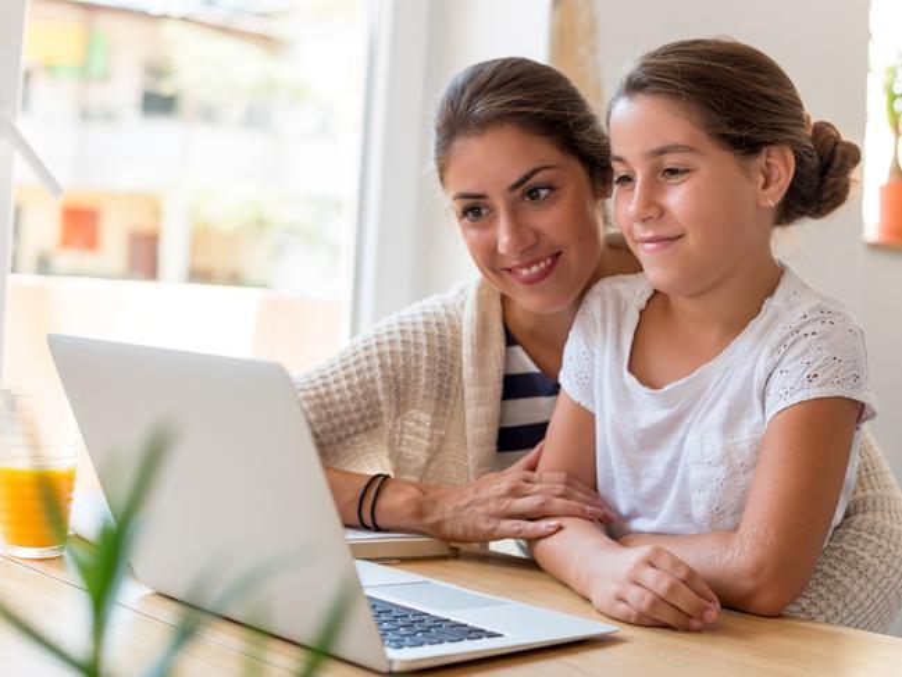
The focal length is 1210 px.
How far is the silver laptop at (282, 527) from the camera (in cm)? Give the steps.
Edge pixels: (47, 339), (612, 630)
Physical size ≈ 43.0 cm
Apparent size = √((612 - 47)² + (630 - 339)²) = 636 px
Depth = focal length · physical size / apparent size = 1210 · 43.0 / 636 = 81.8 cm
